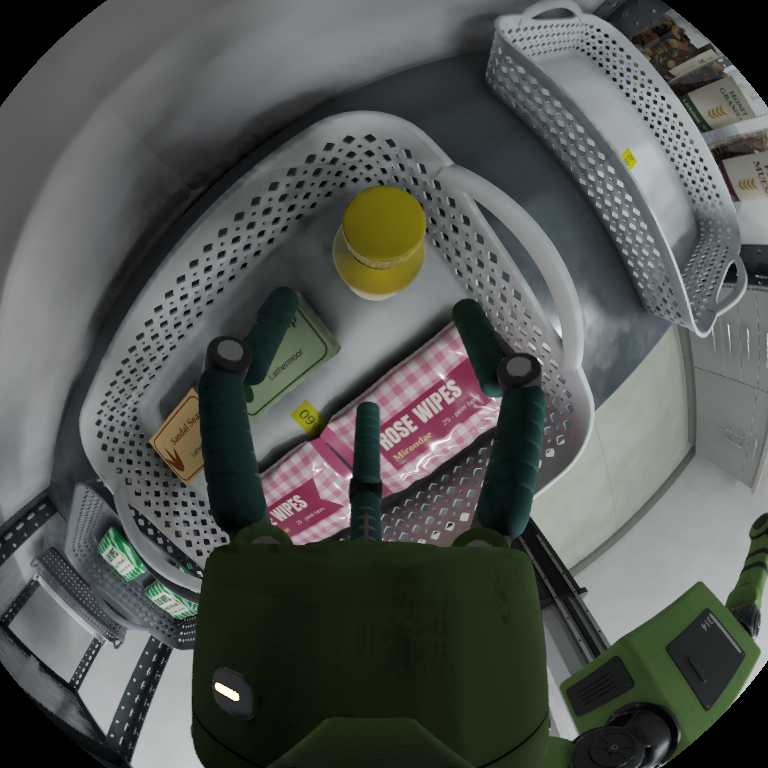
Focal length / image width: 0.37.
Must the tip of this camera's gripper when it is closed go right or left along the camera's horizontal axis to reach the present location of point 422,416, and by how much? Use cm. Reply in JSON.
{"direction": "right", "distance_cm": 3.3}

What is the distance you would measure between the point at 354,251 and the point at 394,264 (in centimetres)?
1.5

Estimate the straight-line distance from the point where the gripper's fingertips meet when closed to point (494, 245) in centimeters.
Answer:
9.1

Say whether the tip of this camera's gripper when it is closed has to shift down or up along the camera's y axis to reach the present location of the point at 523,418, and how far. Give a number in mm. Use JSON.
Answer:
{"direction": "down", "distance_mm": 23}

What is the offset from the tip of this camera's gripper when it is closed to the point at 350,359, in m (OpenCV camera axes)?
(-0.020, -0.005, 0.085)

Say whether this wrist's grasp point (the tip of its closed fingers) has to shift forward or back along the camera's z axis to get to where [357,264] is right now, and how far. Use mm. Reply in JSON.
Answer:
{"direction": "back", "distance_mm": 25}

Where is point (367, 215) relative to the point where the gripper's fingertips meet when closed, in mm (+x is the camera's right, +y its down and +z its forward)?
(0, -37, -54)

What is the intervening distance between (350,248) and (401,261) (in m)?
0.017

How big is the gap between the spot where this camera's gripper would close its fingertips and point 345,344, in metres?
0.086

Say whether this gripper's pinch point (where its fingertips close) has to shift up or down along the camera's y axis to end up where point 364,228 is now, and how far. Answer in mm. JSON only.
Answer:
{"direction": "up", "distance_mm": 33}

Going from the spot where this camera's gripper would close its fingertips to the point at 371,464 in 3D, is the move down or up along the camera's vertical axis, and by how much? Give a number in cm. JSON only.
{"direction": "down", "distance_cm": 5.2}

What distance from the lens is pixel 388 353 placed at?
0.703ft

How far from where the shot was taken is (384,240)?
78 millimetres

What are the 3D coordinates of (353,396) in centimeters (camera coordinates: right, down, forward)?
(-2.4, 1.0, 22.1)

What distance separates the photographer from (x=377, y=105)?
0.160 meters

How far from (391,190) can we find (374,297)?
0.229 feet

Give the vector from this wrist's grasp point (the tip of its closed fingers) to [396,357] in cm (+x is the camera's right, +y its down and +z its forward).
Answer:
(1.5, -0.6, 8.6)

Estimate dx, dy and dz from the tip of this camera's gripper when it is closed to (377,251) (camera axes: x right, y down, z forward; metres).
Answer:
(0.003, -0.026, -0.051)

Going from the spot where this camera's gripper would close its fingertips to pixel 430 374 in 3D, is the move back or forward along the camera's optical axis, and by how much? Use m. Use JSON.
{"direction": "forward", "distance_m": 0.065}

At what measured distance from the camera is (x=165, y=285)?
0.427 feet
